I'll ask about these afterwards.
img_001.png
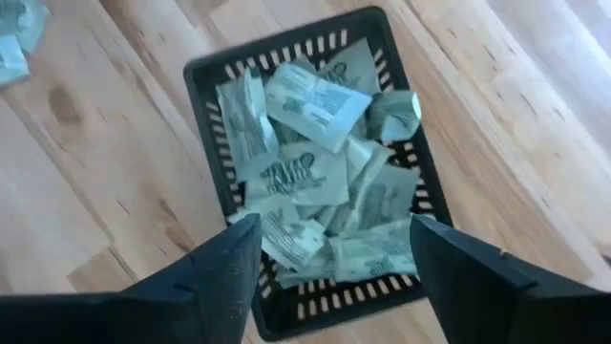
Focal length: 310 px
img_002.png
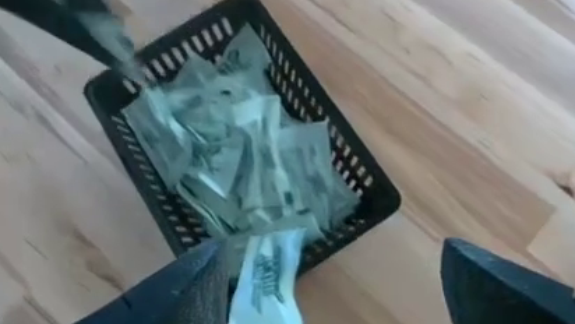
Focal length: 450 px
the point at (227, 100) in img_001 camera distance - 0.185 m
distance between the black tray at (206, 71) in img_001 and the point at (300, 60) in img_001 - 0.053 m
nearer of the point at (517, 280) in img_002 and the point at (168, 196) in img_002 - the point at (517, 280) in img_002
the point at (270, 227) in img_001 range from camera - 0.164 m
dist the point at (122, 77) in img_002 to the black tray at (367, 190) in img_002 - 0.156 m
